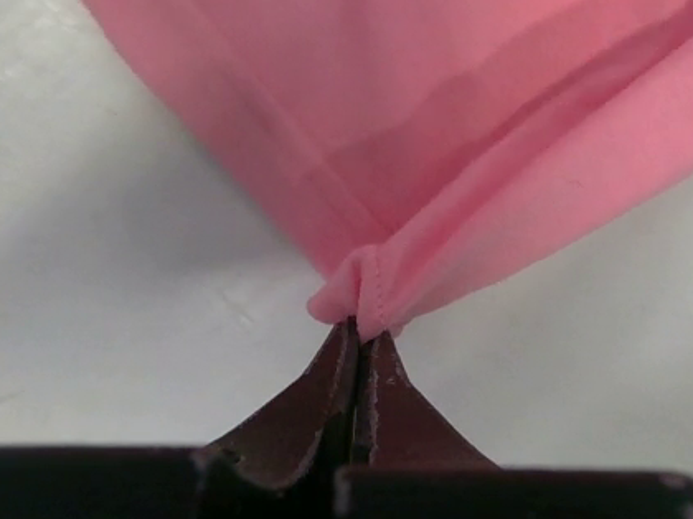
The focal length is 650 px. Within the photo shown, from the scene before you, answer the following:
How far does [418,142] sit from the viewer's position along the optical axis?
16.7 cm

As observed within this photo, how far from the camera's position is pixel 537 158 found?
0.536 ft

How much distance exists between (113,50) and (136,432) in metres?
0.110

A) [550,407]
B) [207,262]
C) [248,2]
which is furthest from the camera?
[550,407]

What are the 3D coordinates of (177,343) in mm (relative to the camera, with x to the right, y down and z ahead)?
(-48, 24, 188)

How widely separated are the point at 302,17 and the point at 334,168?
0.124 feet

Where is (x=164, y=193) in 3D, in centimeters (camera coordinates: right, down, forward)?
(-4.7, -1.7, 17.1)

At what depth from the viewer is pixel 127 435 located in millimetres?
197

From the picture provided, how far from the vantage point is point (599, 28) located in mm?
161

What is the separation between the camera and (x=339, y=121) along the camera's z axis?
0.166 meters

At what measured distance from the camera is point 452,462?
0.251 feet

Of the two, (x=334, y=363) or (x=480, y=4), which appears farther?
(x=480, y=4)

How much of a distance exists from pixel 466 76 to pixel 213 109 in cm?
6.4

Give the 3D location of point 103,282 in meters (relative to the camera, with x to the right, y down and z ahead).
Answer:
(-0.065, 0.006, 0.177)

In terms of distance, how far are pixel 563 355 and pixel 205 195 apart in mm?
129

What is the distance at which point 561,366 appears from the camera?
0.218 m

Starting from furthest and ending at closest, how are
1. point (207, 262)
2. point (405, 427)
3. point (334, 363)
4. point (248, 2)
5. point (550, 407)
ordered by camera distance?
point (550, 407) → point (207, 262) → point (248, 2) → point (334, 363) → point (405, 427)

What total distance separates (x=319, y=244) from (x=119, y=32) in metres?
0.071

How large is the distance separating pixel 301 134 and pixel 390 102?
0.024 metres

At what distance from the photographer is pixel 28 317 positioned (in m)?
0.177

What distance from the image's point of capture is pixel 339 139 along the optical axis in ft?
0.550

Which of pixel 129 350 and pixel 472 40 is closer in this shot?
pixel 472 40

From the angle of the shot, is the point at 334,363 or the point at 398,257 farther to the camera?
the point at 398,257
